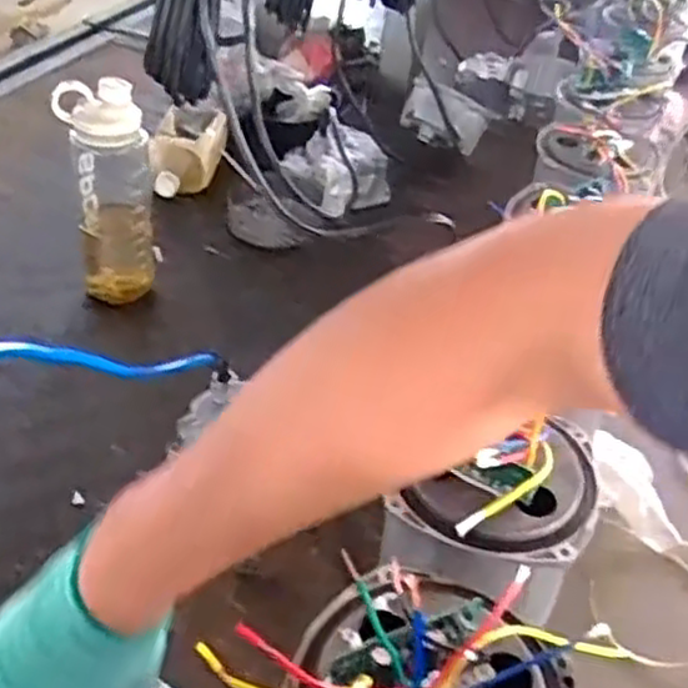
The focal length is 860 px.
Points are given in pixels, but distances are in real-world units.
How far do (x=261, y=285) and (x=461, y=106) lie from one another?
1.559ft

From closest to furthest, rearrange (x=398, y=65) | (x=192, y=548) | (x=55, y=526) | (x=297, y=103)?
(x=192, y=548) → (x=55, y=526) → (x=297, y=103) → (x=398, y=65)

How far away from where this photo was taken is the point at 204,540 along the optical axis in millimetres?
424

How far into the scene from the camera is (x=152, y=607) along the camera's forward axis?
43.8 centimetres

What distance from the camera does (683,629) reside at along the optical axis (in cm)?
177.4

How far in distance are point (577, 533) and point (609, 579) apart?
1372 mm

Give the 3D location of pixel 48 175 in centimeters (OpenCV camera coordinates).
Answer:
(-45.7, -26.1, 133.5)

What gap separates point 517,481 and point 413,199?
850mm

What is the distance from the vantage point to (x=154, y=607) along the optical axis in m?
0.437

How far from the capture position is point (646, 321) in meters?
0.302

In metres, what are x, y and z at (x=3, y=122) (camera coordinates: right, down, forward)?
(-0.533, -0.346, 1.347)

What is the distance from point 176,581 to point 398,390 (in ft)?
0.508

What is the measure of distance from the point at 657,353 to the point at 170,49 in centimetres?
57.0

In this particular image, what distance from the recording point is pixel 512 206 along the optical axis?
32.97 inches

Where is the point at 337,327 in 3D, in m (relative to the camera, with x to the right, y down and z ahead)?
(-0.003, -0.007, 0.374)

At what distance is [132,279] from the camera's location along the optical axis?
1.044m

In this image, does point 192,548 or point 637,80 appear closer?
point 192,548

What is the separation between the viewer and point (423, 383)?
372mm

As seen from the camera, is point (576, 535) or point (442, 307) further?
point (576, 535)

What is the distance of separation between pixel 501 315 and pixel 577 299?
31 millimetres

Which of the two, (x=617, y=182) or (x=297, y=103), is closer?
(x=617, y=182)

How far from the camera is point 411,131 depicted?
1376 millimetres

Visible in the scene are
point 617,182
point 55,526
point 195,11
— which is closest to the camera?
point 195,11
